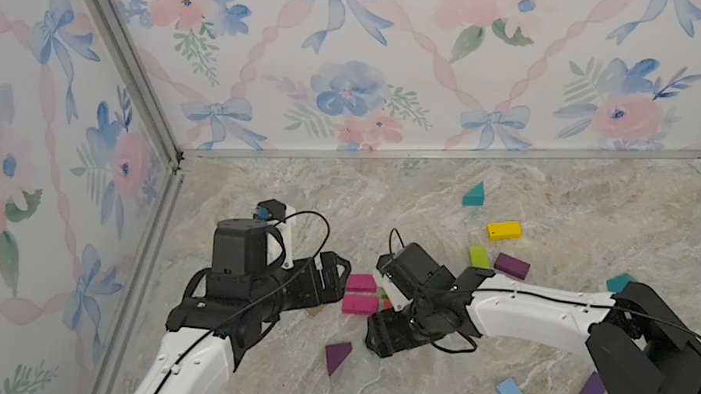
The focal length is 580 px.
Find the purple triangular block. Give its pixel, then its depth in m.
(335, 353), 0.942 m
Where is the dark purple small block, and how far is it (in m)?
(518, 268), 1.058 m
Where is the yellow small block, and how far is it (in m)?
(497, 232), 1.098 m
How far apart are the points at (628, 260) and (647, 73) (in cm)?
36.4
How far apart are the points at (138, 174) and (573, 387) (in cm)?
90.2
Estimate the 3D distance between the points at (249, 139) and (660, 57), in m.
0.848
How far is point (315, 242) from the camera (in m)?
1.090
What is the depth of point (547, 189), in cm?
118.1
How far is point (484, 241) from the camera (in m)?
1.098
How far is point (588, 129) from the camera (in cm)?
123.0
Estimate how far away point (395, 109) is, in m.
1.184
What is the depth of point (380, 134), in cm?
123.3
